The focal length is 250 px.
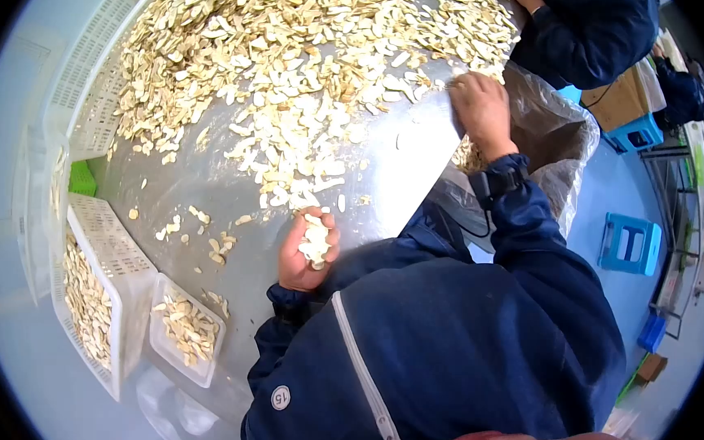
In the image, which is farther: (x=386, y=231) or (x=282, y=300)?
(x=386, y=231)

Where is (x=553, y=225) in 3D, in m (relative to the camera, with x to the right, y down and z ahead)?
(0.300, 0.011, 0.285)

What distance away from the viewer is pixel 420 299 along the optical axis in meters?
0.222

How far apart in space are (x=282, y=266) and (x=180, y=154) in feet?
1.070

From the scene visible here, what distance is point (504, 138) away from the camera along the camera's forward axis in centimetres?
34.2

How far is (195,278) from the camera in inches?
17.62

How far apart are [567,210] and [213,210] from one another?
30.61 inches

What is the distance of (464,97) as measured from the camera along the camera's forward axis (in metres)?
0.363

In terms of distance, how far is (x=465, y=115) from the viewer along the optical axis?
1.206ft

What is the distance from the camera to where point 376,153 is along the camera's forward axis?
1.354ft

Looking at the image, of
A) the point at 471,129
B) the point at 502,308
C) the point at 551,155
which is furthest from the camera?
the point at 551,155

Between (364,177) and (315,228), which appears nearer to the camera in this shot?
(315,228)

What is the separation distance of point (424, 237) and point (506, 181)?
170 millimetres

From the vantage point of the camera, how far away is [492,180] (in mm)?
363

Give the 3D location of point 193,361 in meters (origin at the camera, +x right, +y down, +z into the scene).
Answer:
(-0.391, 0.357, 0.460)

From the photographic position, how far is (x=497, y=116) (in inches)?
13.51

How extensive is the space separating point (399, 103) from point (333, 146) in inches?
5.52

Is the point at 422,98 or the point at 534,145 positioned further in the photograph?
the point at 534,145

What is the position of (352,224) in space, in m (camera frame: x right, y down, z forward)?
(0.001, 0.008, 0.424)

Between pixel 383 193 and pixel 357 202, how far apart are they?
4.7cm

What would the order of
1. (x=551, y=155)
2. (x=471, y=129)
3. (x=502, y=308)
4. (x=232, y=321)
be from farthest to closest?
1. (x=551, y=155)
2. (x=232, y=321)
3. (x=471, y=129)
4. (x=502, y=308)

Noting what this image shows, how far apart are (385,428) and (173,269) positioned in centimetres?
52.8

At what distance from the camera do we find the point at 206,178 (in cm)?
42.7
